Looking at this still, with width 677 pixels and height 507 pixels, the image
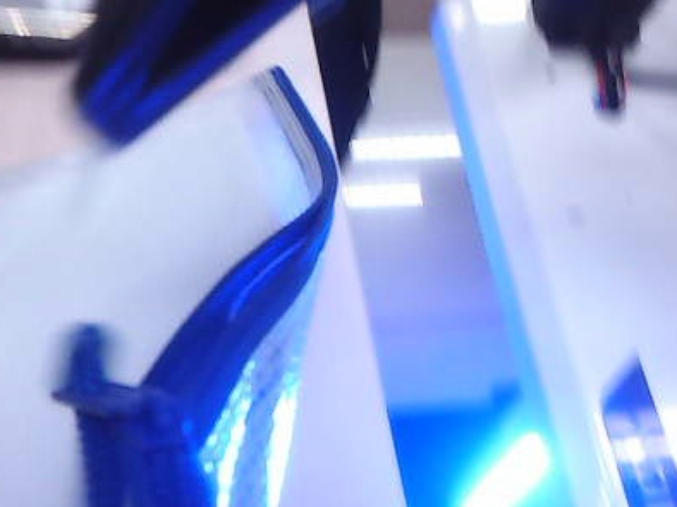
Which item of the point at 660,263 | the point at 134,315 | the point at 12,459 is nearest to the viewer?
the point at 12,459

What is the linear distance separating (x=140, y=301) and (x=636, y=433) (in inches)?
9.07

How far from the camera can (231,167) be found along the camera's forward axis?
0.364 meters

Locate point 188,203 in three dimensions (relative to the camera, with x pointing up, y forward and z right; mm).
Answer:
(23, 357, -70)

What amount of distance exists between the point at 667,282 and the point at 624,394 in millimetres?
70

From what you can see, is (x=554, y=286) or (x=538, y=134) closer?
(x=554, y=286)

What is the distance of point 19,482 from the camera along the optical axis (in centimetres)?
30.8

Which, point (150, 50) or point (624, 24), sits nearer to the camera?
point (150, 50)

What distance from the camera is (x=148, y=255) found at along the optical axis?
0.349 metres

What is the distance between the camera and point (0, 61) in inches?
15.87

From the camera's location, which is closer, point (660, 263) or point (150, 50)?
point (150, 50)

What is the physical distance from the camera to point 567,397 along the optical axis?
368 millimetres

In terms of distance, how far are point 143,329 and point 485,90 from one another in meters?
0.244

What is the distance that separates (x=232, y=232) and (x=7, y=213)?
107mm

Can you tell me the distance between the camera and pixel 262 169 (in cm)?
36.3

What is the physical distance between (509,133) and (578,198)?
53 millimetres

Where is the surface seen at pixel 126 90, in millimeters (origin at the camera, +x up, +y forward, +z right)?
(15, 71, -20)

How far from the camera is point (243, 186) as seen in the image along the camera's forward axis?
1.180 ft

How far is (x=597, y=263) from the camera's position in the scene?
40.5 centimetres

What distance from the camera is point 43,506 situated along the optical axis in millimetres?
306

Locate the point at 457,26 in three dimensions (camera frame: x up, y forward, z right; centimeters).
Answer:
(13.8, 48.0, 7.2)

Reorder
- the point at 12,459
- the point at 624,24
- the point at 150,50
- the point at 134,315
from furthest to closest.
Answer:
the point at 624,24
the point at 134,315
the point at 12,459
the point at 150,50

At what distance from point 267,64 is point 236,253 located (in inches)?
5.31
